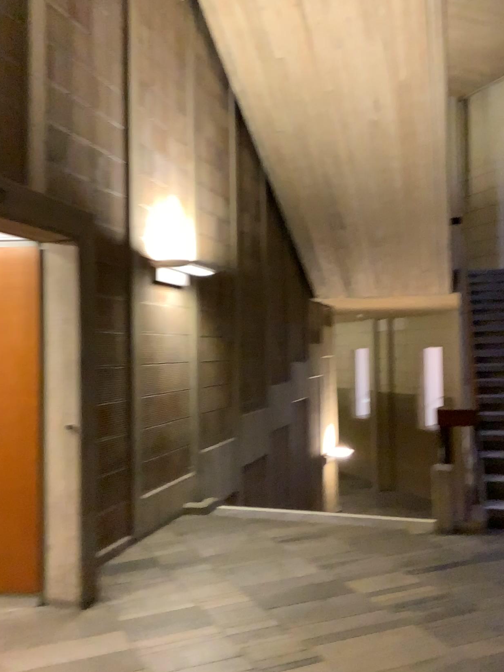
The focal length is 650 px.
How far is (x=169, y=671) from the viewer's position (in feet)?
9.52

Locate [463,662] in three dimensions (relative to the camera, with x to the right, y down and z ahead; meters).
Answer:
(0.96, 1.48, 2.96)

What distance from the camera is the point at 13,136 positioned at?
3.77 meters

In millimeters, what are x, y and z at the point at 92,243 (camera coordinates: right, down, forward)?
(-1126, -655, 4634)

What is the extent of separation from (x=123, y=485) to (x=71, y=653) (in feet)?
6.30

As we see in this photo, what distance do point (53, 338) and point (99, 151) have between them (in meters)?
1.75

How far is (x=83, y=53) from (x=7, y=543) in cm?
328

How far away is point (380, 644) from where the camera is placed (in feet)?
10.3

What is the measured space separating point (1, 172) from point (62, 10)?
1.39m

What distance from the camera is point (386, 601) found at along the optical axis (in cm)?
367

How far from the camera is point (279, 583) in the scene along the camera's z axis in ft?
13.1

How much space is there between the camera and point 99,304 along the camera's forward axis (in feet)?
15.6

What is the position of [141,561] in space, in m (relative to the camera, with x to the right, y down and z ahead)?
(-0.75, 1.55, 4.49)

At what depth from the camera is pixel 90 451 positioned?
183 inches

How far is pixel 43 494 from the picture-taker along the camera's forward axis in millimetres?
3687

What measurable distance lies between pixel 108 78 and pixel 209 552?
3585 millimetres

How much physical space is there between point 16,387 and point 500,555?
3.35 m

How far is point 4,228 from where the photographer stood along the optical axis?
3249mm
